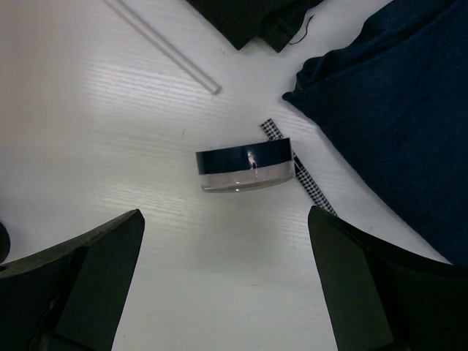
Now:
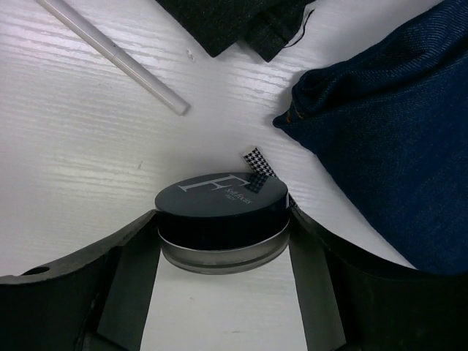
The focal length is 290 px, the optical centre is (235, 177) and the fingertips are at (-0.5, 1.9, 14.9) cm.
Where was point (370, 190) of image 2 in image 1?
[359, 146]
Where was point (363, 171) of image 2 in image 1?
[351, 129]
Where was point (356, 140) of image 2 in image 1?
[342, 102]
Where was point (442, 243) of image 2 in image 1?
[431, 201]
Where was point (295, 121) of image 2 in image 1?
[297, 91]
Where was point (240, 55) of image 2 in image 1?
[258, 50]
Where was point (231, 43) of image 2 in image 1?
[250, 38]
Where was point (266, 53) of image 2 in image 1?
[276, 45]
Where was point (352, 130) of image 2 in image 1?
[339, 95]
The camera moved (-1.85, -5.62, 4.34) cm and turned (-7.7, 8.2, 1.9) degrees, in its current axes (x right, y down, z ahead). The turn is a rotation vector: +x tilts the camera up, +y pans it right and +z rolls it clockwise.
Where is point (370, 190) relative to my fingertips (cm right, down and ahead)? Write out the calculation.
Match in image 1: (359, 146)
Lens distortion: small
Without the rotation = (359, 146) rotated by (7.7, -8.2, -1.9) degrees = (313, 105)
Shift in y = 105 - 190 = -85 px
Pixels from centre = 105 - 177 = -72 px
Depth = (focal length * move down - pixels from centre * move ahead) / shift = (290 * (-5.62) - (-72) * 4.34) / (-85) = (-1629.8 - (-312.48)) / (-85) = -1317.32 / (-85) = 15.5 cm
Right of the camera = (x - centre x) * depth / focal length = (370 - 235) * 15.5 / 290 = 7.2 cm
Down from the camera = (y - centre y) * depth / focal length = (190 - 177) * 15.5 / 290 = 0.7 cm
Offset = (right, down, depth) - fingertips = (7.2, 0.7, 15.5) - (-0.5, 1.9, 14.9) = (7.7, -1.2, 0.6) cm
Between the fingers? no
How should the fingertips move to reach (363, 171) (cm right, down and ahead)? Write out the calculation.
Match in image 1: (351, 129)
Lens distortion: small
Without the rotation = (351, 129) rotated by (7.7, -8.2, -1.9) degrees = (306, 88)
Shift in y = 88 - 171 = -83 px
Pixels from centre = 88 - 177 = -89 px
Depth = (focal length * move down - pixels from centre * move ahead) / shift = (290 * (-5.62) - (-89) * 4.34) / (-83) = (-1629.8 - (-386.26)) / (-83) = -1243.54 / (-83) = 15.0 cm
Right of the camera = (x - centre x) * depth / focal length = (363 - 235) * 15.0 / 290 = 6.6 cm
Down from the camera = (y - centre y) * depth / focal length = (171 - 177) * 15.0 / 290 = -0.3 cm
Offset = (right, down, depth) - fingertips = (6.6, -0.3, 15.0) - (-0.5, 1.9, 14.9) = (7.1, -2.2, 0.1) cm
Between the fingers? no
